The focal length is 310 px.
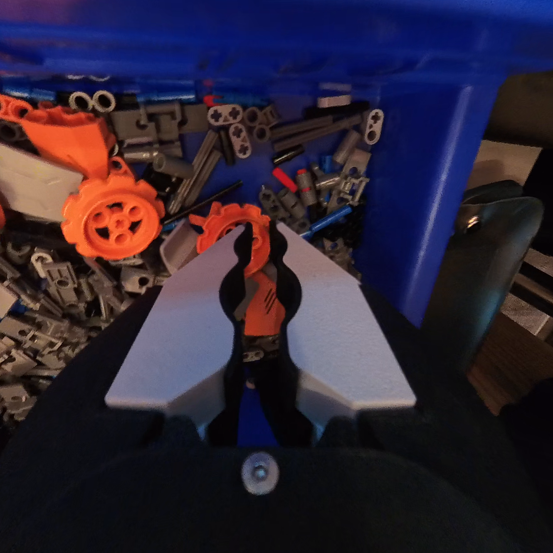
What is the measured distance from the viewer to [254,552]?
44 millimetres

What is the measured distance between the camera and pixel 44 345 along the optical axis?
153mm

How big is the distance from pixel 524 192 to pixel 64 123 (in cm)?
30.9

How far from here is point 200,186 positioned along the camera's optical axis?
14.2 centimetres

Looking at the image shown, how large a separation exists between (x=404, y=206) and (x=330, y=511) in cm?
12.8

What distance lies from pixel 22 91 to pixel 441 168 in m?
0.159

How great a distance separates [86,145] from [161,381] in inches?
3.71

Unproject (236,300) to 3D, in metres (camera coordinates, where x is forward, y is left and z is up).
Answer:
(0.104, 0.014, -0.007)

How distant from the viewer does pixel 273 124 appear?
0.448 feet

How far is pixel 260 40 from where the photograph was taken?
57 millimetres

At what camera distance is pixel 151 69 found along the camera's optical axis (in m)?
0.077

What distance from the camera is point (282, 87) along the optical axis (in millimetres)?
120

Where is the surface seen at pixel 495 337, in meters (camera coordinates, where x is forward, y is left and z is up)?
(0.445, -0.296, -0.080)

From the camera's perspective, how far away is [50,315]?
0.450 feet

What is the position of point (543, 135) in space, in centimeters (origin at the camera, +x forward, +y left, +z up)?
(16.7, -14.1, 7.6)

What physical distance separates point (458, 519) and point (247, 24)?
0.273 feet

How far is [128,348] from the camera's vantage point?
74 mm
